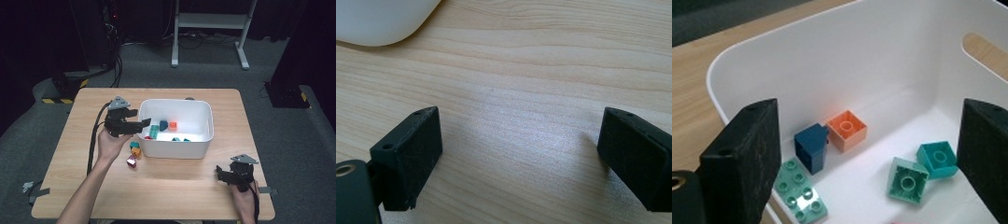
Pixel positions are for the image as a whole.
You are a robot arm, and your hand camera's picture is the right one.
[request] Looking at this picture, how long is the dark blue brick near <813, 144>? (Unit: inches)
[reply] 1.7 in, roughly.
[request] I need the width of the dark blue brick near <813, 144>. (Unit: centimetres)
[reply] Something like 3.0 cm.
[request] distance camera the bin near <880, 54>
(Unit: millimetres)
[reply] Maybe 322 mm.
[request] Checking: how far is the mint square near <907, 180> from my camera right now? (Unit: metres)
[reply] That's 0.297 m.
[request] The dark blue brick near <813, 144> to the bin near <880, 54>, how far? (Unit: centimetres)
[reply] They're about 11.6 cm apart.
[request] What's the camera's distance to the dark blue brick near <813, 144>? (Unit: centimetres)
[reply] Depth: 29.1 cm.
